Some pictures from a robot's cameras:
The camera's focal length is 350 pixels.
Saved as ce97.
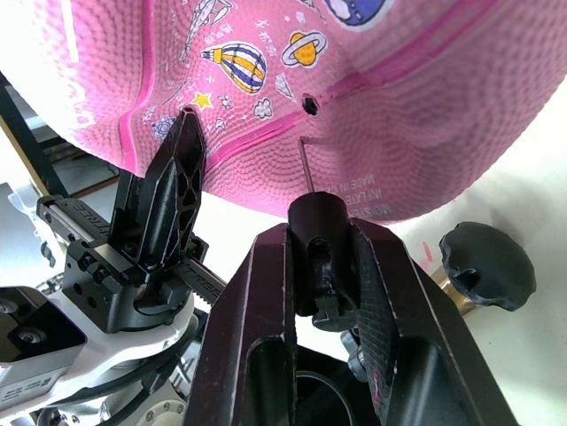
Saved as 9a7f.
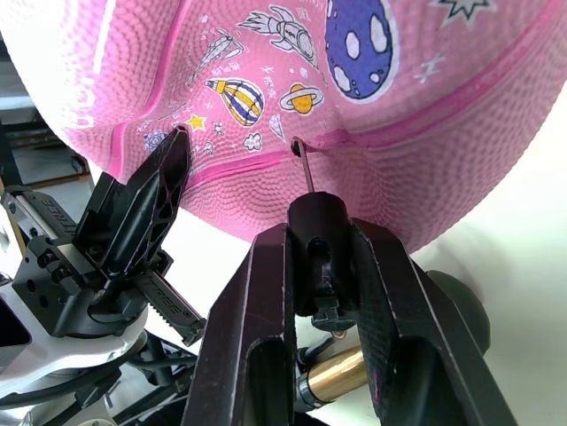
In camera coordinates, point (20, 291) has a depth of 16 cm.
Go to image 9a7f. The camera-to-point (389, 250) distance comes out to 7 cm.
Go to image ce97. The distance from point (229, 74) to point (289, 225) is 6 cm.
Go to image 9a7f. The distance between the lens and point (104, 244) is 17 cm.
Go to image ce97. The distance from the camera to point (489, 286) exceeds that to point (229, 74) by 3 cm.
